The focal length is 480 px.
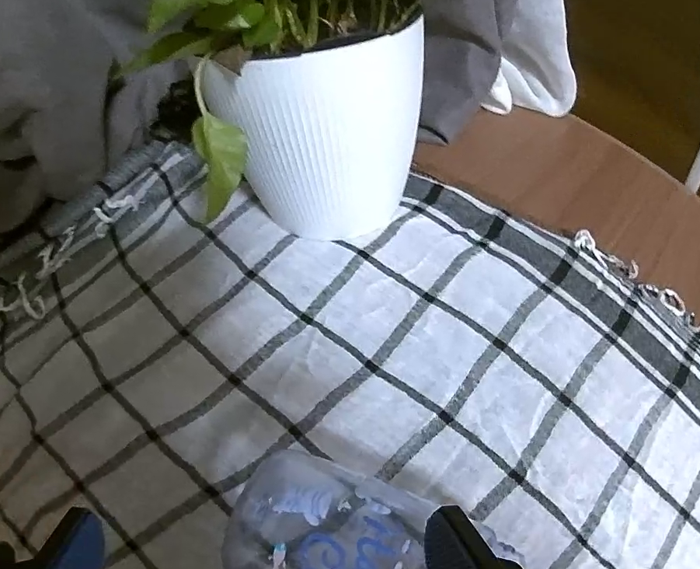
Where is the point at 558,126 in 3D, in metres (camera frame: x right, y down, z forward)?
(0.208, -0.162, 0.425)

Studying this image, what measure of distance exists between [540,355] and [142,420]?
0.812 feet

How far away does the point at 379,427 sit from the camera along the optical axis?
0.837 feet

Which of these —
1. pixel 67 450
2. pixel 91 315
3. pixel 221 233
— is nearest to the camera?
pixel 67 450

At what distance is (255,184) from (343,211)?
6.2 cm

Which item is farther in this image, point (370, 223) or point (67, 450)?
point (370, 223)

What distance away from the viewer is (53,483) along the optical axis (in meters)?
0.238

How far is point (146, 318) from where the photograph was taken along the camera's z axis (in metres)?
0.309

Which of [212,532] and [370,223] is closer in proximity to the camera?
[212,532]

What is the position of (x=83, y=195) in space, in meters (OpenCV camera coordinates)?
(-0.211, -0.082, 0.343)

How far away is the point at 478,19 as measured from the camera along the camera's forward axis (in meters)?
0.324

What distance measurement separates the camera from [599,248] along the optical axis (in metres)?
0.329

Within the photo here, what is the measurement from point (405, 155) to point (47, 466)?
31.2 cm

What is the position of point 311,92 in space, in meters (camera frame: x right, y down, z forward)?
(-0.015, -0.096, 0.224)

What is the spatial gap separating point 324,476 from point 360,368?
0.101m

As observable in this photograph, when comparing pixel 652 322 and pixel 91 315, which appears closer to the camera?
pixel 652 322

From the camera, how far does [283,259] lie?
0.331 metres

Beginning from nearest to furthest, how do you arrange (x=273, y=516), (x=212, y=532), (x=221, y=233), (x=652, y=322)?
(x=273, y=516), (x=212, y=532), (x=652, y=322), (x=221, y=233)

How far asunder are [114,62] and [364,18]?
204 millimetres

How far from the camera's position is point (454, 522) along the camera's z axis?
99mm

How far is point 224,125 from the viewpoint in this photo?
0.733ft

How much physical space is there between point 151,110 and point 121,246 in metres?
0.123

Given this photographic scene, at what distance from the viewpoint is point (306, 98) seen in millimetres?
226
